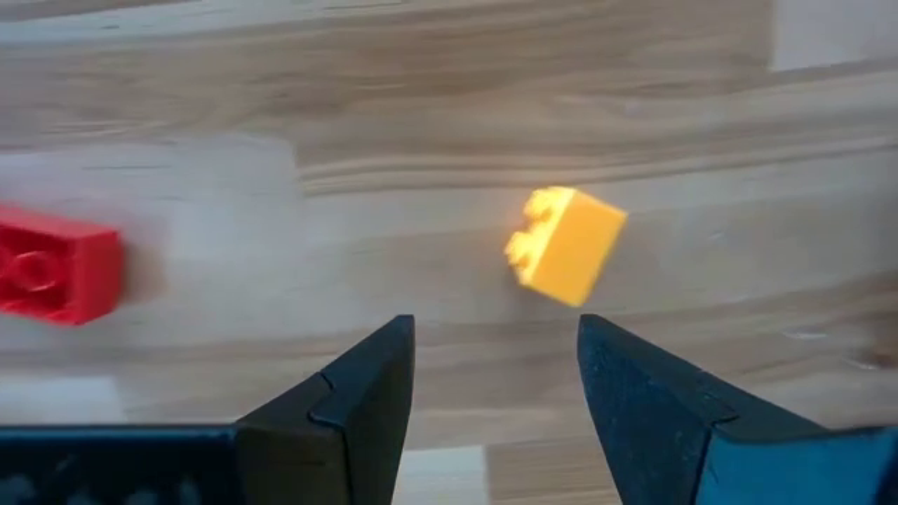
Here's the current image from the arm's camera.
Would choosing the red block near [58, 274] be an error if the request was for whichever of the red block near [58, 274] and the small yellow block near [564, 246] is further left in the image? No
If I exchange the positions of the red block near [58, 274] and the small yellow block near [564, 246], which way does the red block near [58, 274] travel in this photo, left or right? Right
